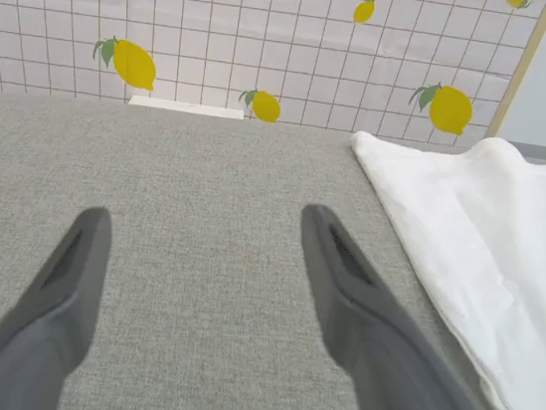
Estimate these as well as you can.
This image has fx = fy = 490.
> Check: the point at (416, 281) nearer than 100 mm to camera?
No
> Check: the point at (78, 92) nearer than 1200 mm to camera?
Yes
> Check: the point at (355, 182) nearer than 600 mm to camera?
Yes
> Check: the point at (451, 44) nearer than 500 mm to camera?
No
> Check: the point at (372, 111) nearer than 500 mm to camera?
No
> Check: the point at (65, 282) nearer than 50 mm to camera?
No
